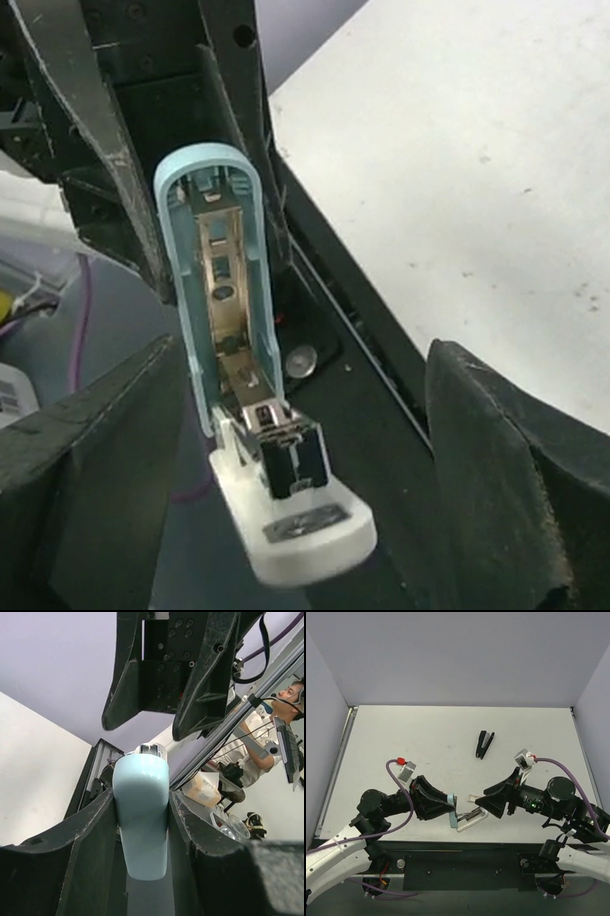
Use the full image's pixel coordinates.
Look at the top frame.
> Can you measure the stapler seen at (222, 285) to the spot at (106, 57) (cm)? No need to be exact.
10 centimetres
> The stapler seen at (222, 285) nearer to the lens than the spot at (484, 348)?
Yes
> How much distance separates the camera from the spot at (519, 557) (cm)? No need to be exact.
8 centimetres
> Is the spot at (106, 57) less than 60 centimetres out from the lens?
Yes
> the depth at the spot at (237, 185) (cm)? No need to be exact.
19 centimetres
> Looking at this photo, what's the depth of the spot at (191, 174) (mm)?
187 millimetres
